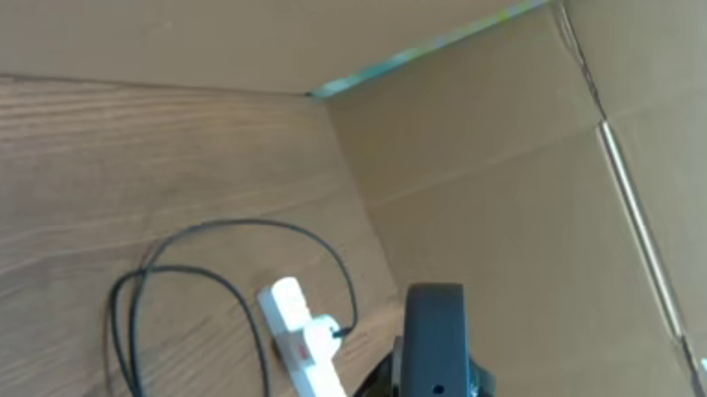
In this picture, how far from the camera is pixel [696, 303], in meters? 0.894 meters.
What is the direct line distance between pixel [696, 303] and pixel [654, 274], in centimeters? 8.1 centimeters.
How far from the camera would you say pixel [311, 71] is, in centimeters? 88.9 centimeters.
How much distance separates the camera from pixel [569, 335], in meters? 0.976 meters.
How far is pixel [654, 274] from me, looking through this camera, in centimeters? 91.3 centimeters.
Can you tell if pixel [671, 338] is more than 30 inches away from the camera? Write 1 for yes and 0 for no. 1
